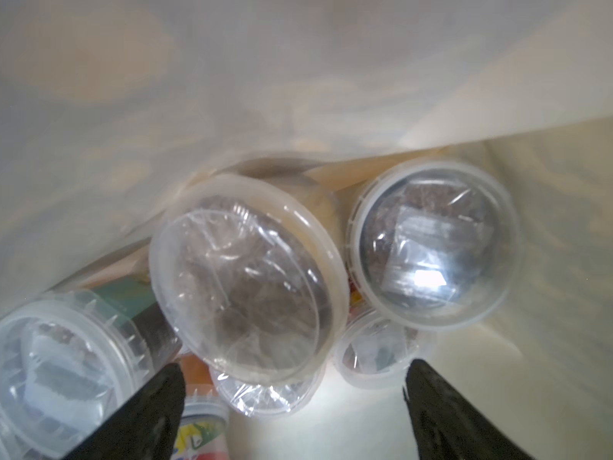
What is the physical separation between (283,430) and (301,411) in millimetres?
18

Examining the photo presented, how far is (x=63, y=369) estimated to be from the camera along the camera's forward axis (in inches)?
4.61

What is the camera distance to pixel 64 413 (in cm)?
11.4

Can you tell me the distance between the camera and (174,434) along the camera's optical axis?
90mm

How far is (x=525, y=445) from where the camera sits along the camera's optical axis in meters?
0.157

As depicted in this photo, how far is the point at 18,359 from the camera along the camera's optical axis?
0.386 ft

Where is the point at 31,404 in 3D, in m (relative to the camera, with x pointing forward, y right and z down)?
(0.114, -0.129, 0.077)

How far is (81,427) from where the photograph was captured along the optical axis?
113mm

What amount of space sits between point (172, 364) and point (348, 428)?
152 millimetres

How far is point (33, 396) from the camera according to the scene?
115 millimetres

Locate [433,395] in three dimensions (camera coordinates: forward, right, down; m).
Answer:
(0.080, 0.038, 0.047)

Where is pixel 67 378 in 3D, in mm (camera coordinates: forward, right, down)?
(117, -114, 66)

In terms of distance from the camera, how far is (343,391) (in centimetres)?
19.3

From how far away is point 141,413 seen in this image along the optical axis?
69 mm
